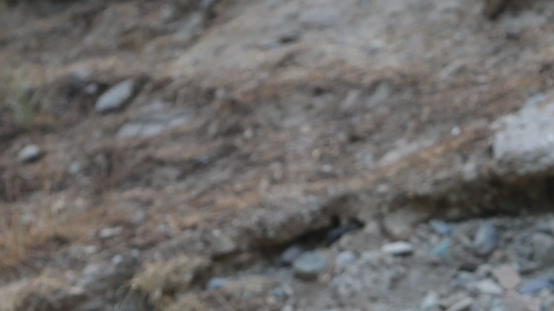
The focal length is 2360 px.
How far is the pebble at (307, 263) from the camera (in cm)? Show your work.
Edges: (292, 265), (327, 265)
True span: about 32.9 cm
Span in pixels = 327 - 292 = 35 px
Depth = focal length * true span / span in pixels = 2360 * 32.9 / 35 = 2218.4 cm
